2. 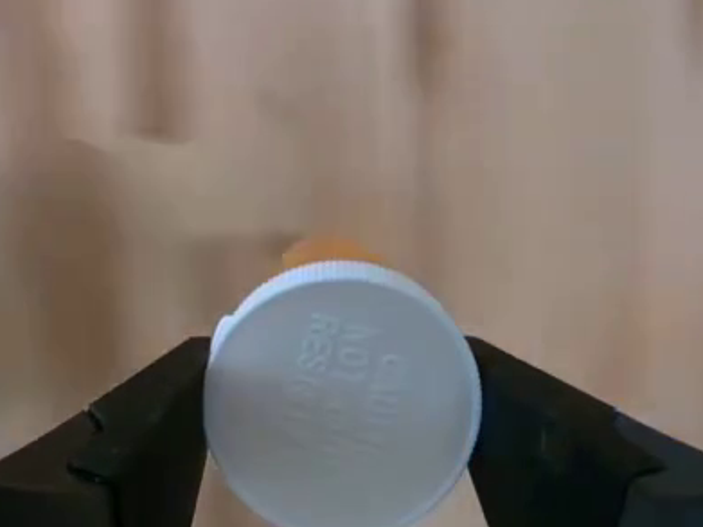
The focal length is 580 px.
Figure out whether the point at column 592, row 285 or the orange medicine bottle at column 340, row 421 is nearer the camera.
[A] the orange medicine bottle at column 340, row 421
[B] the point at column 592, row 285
[A]
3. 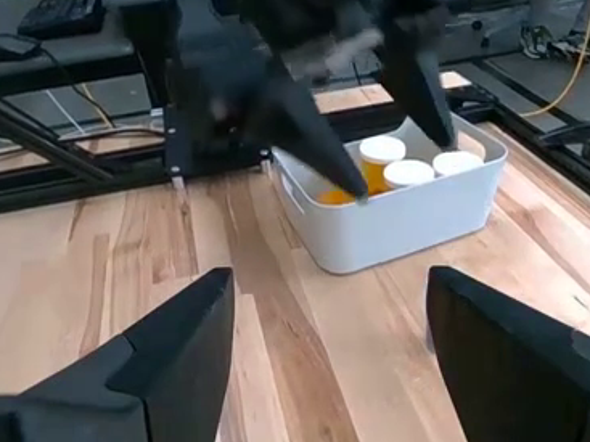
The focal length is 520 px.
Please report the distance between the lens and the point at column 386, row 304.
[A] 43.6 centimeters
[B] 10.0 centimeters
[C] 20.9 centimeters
[A]
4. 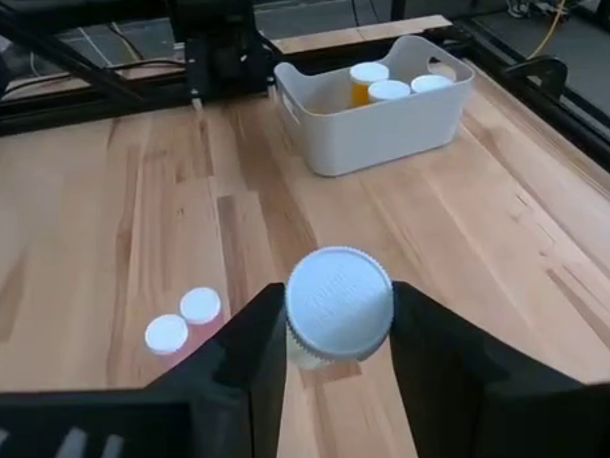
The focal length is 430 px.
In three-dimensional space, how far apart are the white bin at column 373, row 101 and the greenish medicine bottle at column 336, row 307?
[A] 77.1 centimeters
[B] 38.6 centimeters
[B]
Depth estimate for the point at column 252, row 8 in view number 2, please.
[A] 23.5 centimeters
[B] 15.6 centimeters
[A]
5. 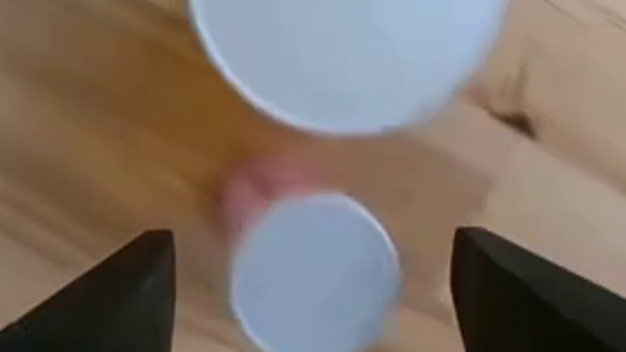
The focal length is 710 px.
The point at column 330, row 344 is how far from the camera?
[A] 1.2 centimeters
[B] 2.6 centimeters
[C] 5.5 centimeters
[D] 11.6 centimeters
[D]
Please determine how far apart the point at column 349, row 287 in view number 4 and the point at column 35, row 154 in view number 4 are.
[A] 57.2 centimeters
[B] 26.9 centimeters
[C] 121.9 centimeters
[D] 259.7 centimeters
[A]
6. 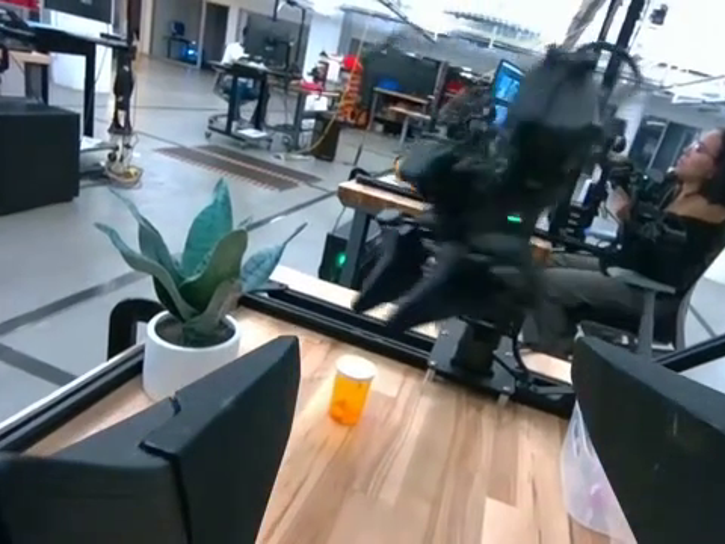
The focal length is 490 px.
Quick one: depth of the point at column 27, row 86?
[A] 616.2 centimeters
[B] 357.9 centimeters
[B]
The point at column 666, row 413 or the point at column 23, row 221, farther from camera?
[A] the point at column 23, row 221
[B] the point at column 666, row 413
[A]
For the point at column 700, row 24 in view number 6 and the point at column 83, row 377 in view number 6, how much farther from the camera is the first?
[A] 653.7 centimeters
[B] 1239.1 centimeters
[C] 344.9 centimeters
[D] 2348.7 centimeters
[C]
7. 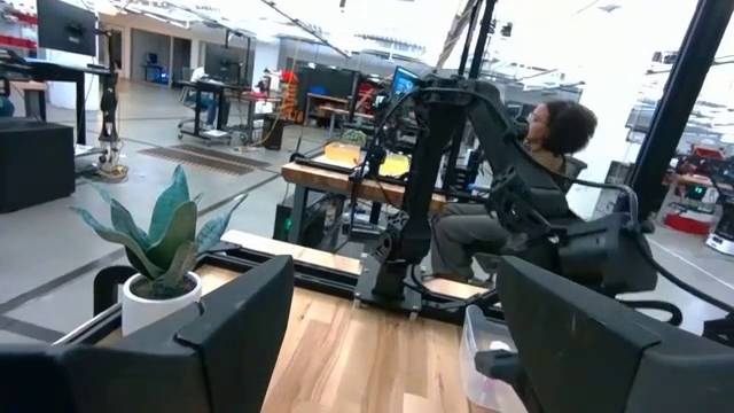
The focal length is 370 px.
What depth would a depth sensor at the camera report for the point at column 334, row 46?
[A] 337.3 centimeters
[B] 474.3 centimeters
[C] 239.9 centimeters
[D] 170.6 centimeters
[B]
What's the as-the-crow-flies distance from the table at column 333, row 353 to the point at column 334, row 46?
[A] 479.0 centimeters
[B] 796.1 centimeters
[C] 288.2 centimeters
[A]
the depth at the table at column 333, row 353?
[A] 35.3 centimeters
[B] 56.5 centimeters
[B]
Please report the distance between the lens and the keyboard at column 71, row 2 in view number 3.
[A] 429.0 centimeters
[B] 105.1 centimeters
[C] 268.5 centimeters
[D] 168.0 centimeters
[B]
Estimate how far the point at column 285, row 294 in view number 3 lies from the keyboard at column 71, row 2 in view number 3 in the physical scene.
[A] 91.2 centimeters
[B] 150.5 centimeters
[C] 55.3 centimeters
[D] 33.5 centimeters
[A]
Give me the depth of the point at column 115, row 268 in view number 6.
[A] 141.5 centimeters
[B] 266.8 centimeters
[B]
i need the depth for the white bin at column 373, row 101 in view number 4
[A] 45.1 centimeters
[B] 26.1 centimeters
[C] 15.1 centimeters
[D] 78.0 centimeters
[A]
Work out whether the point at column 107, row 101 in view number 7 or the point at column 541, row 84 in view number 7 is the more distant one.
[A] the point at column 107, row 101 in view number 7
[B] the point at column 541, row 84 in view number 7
[B]
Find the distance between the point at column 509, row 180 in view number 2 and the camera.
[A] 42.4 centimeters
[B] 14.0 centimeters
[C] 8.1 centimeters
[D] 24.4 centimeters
[D]
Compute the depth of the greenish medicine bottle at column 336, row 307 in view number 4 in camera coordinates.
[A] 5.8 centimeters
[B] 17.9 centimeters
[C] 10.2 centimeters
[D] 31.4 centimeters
[C]
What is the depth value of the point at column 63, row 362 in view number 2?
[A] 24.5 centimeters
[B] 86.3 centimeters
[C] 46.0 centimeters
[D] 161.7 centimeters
[A]
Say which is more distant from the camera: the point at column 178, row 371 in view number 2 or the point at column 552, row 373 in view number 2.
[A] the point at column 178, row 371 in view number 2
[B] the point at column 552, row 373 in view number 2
[B]
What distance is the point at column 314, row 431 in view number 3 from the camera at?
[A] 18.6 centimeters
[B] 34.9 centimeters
[B]
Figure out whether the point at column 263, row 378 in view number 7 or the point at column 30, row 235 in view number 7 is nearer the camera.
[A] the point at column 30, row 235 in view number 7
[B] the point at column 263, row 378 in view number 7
[B]
